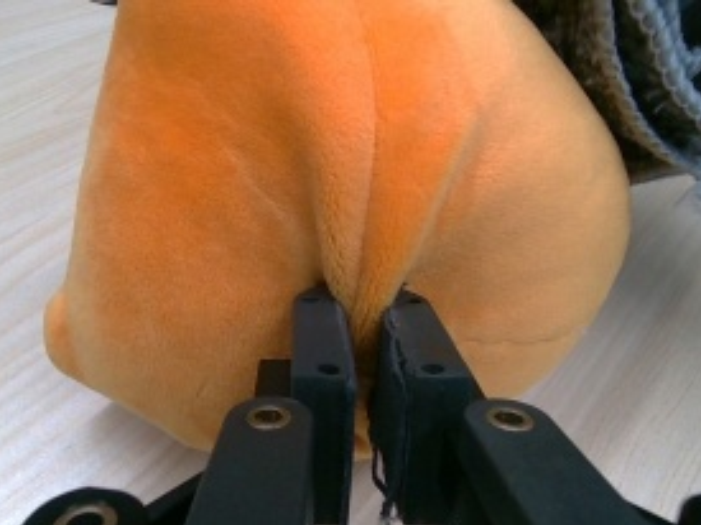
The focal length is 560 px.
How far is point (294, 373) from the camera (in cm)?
7.6
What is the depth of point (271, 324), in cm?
10.1
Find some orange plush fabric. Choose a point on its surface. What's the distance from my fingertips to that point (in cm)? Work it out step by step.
Where the fingertips would meet: pixel (355, 342), depth ≈ 11.4 cm
Orange plush fabric: pixel (355, 146), depth ≈ 8.9 cm
Ahead = object depth - fingertip depth = 8.9 - 11.4 = -2.5 cm
Right of the fingertips ≈ -0.2 cm
Down from the fingertips ≈ -3.3 cm
Distance = sqrt(ahead^2 + right^2 + down^2) = sqrt((-2.5)^2 + (-0.2)^2 + (-3.3)^2) = 4.1 cm
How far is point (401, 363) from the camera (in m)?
0.081
